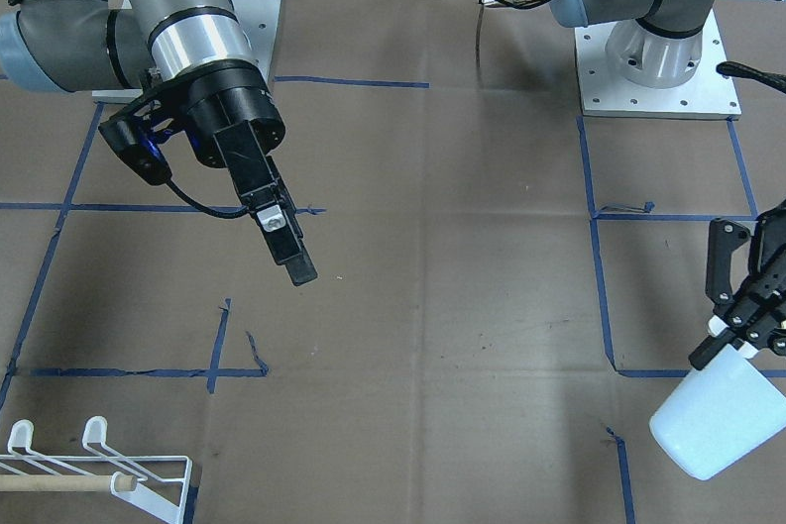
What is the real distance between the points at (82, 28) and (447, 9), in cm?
64.4
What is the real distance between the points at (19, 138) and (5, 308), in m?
0.284
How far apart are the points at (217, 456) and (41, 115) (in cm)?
61.6
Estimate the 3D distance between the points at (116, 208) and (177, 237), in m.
0.099
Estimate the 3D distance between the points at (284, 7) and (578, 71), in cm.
50.3
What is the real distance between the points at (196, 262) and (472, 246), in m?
0.366
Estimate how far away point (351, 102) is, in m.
1.069
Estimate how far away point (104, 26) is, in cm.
64.6
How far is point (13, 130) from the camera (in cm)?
100.6
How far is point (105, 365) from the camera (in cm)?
83.7
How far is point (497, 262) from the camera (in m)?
0.940
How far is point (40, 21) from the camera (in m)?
0.632
